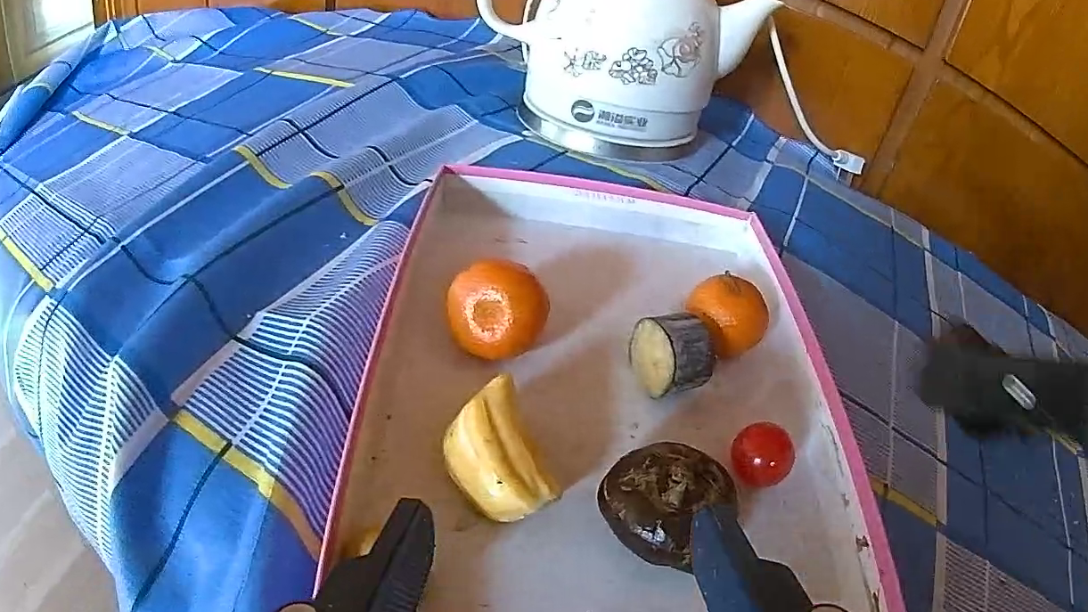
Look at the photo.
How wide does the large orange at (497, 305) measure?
Approximately 4.1 cm.

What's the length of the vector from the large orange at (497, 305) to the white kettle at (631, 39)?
Roughly 24.3 cm in a straight line.

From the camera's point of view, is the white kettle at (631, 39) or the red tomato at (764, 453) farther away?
The white kettle lies farther out.

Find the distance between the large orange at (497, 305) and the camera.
Depth: 21.2 cm.

